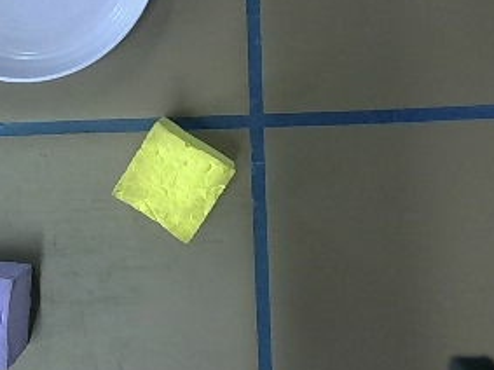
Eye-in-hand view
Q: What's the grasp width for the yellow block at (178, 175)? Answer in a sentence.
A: That'd be about 0.06m.
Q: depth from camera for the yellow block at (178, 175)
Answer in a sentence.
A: Its depth is about 0.53m.
